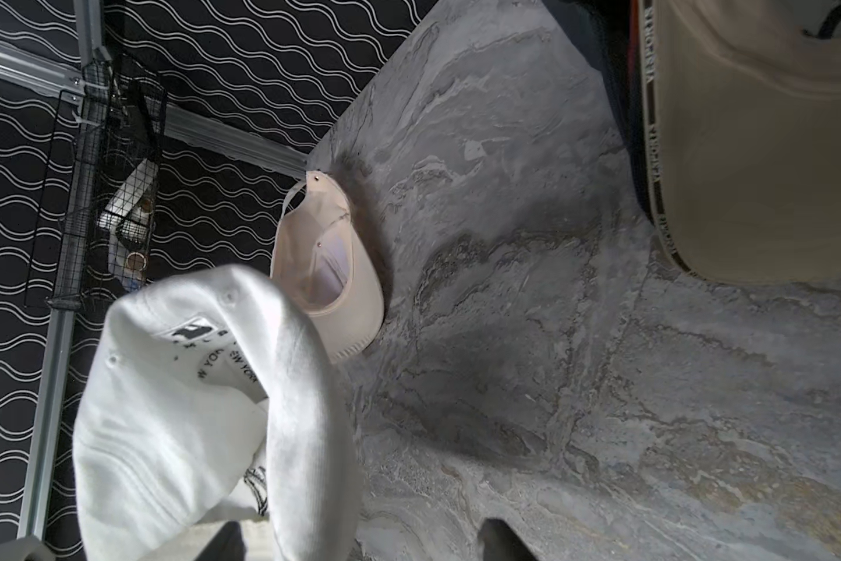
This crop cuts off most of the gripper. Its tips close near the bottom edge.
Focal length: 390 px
[request] What would it take, sideways and vertically, for the arm to point at the lettering at pixel (653, 130), in centimeters?
[reply] 11.1 cm to the right, then 8.2 cm up.
[request] Would the hand remain short of the lettering at pixel (653, 130) following a 5 cm forward move along its axis? Yes or no?
[reply] Yes.
